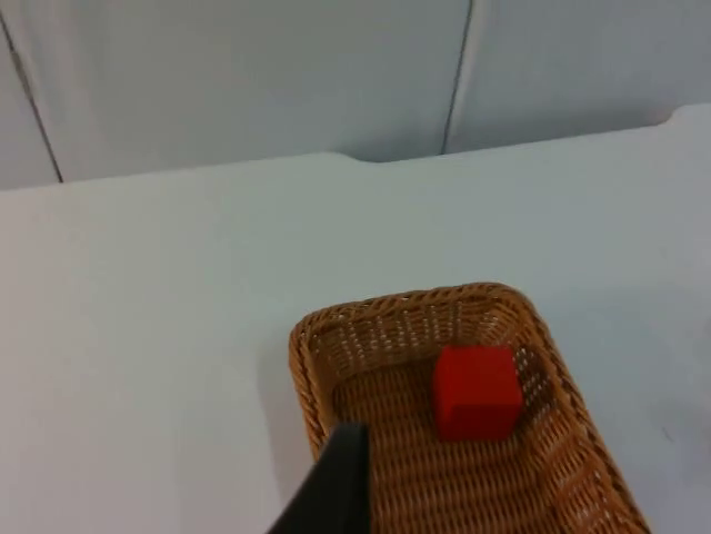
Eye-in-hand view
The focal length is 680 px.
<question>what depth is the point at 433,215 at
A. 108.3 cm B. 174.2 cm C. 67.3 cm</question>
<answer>C. 67.3 cm</answer>
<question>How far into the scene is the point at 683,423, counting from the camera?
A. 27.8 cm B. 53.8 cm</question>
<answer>B. 53.8 cm</answer>
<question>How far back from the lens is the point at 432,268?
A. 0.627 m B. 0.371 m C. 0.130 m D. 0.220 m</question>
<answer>A. 0.627 m</answer>
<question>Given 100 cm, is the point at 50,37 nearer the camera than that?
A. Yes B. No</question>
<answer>A. Yes</answer>
